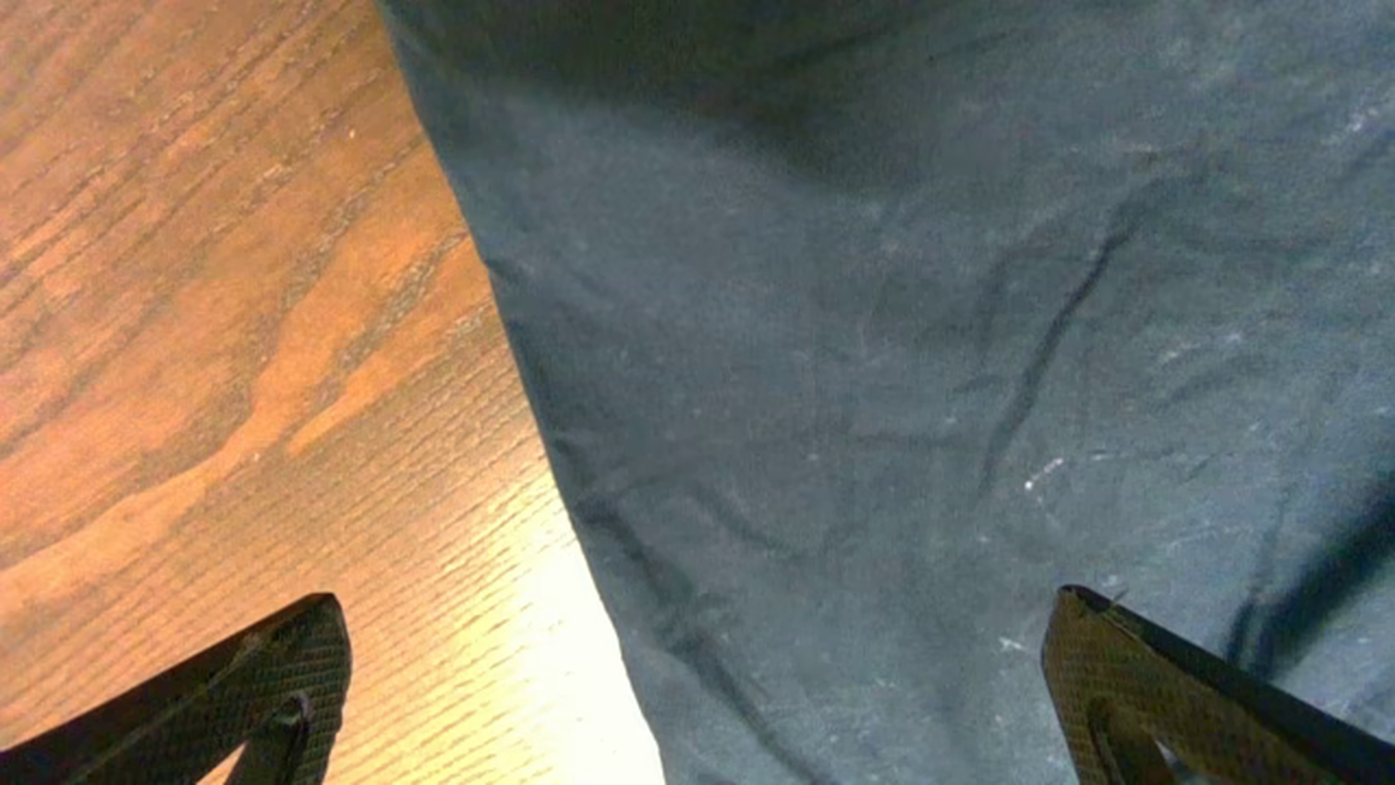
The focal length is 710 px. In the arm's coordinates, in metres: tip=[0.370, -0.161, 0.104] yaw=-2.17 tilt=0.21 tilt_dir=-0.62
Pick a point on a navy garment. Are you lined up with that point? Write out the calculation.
Navy garment: pixel (942, 258)
Going straight down, the gripper lands at: (691, 429)
Error right in the picture ≈ 0.060 m
Error up in the picture ≈ 0.049 m
Picture right, in the arm's axes = (cos(yaw), sin(yaw)) = (cos(-2.17), sin(-2.17)) = (-0.564, -0.826)
Picture up, in the arm's axes = (-sin(yaw), cos(yaw)) = (0.826, -0.564)
Move = error right × picture right + error up × picture up = 0.060 × (-0.564, -0.826) + 0.049 × (0.826, -0.564) = (0.007, -0.077) m
New position = tip + move = (0.370, -0.161) + (0.007, -0.077) = (0.377, -0.238) m
Distance to move = √(0.007² + (-0.077)²) = 0.077 m
Lined up (within 0.02 m)? 0.077 ≥ 0.02, so no
